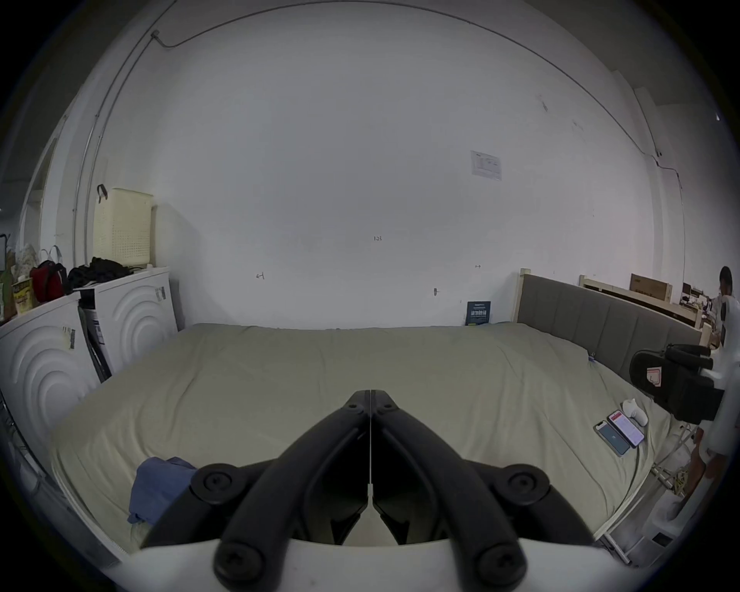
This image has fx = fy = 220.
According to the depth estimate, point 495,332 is 102cm from the camera.
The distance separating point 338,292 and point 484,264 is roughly 88cm.
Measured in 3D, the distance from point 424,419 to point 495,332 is 75cm.
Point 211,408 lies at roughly 44cm from the camera.
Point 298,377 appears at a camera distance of 66cm.
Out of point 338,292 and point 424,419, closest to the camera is point 424,419.
